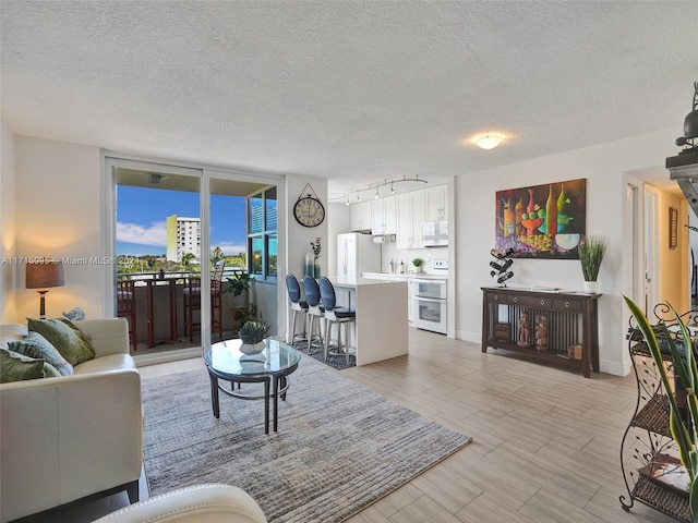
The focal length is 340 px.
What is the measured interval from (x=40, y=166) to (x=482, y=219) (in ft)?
17.6

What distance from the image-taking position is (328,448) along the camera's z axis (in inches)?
90.7

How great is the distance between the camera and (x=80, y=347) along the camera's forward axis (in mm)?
2643

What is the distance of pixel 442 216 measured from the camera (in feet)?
19.9

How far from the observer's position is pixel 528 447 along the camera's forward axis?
2305 mm

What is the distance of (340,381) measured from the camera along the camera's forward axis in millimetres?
3533

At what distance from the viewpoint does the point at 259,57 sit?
82.0 inches

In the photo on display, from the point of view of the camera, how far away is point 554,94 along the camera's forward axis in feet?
8.42

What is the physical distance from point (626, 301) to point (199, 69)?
266 centimetres

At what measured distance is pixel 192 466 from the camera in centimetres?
212

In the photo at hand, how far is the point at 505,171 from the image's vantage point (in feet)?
15.3

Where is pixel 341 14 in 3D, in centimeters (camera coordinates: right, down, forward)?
(-4, -125, 172)

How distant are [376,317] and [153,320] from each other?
317 cm

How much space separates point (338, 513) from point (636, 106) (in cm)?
366

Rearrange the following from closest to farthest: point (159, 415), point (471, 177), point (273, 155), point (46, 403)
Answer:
point (46, 403) < point (159, 415) < point (273, 155) < point (471, 177)

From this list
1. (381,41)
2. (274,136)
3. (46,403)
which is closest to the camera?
(46,403)

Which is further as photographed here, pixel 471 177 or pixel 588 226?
pixel 471 177

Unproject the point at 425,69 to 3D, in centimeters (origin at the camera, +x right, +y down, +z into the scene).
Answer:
(50, -126, 221)

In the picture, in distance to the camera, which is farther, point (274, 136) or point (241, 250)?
point (241, 250)

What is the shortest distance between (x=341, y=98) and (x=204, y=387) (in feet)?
9.82

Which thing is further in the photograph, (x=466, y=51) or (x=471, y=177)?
(x=471, y=177)

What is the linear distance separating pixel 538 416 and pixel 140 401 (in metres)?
2.84

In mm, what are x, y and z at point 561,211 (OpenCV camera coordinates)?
(2569, -601, 4113)
